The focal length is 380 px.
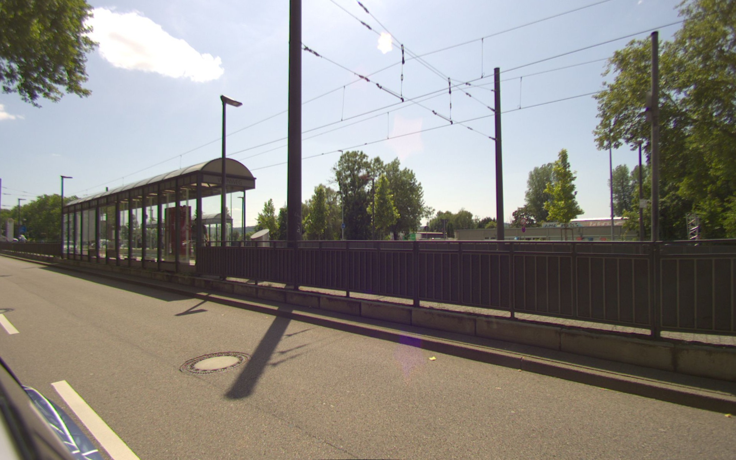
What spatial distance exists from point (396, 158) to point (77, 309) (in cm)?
6069

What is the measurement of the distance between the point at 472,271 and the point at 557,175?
29.7 m

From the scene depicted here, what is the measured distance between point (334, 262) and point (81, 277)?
1288cm

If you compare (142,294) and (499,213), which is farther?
(499,213)

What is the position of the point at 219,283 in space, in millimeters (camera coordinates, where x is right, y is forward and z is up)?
(-3409, 9160, -1282)

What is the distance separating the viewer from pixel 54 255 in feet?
74.0

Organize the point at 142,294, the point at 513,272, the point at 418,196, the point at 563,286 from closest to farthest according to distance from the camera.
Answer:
the point at 563,286, the point at 513,272, the point at 142,294, the point at 418,196

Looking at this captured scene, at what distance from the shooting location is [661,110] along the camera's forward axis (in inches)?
150

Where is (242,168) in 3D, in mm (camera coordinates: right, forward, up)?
(-3616, 11521, 1767)

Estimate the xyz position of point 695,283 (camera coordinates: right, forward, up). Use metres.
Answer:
(3.10, 3.56, -0.49)

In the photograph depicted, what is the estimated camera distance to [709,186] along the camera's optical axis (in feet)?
73.5

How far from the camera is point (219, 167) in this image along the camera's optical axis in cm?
1098

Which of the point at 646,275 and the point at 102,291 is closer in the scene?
the point at 646,275

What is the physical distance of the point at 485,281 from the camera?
194 inches

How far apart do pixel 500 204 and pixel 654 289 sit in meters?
13.9

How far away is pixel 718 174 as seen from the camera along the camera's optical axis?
2239cm

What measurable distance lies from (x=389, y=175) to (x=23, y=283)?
55898 millimetres

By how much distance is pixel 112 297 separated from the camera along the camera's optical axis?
9.44 meters

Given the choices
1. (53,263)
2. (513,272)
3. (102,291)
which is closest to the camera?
(513,272)

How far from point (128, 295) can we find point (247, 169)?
183 inches

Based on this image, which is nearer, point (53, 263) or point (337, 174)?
point (53, 263)

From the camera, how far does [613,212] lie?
27089 mm

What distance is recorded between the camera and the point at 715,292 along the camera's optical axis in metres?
3.47
